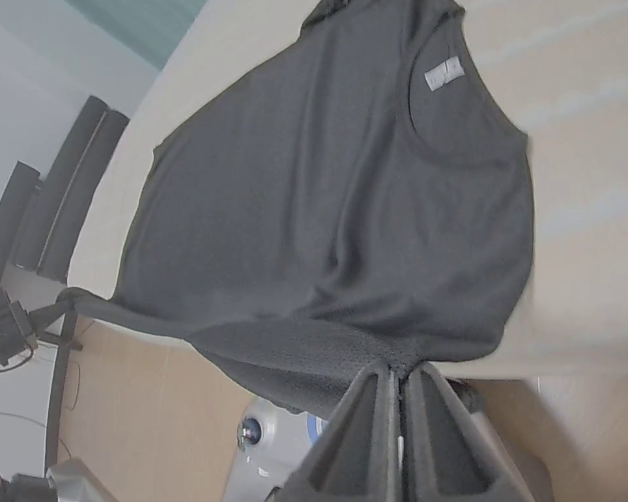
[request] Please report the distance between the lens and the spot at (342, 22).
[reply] About 36.8 centimeters from the camera.
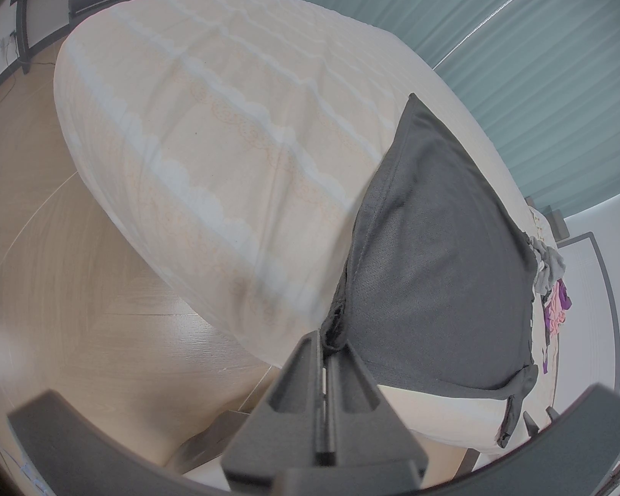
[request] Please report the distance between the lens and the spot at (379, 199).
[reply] About 15.2 centimeters from the camera.
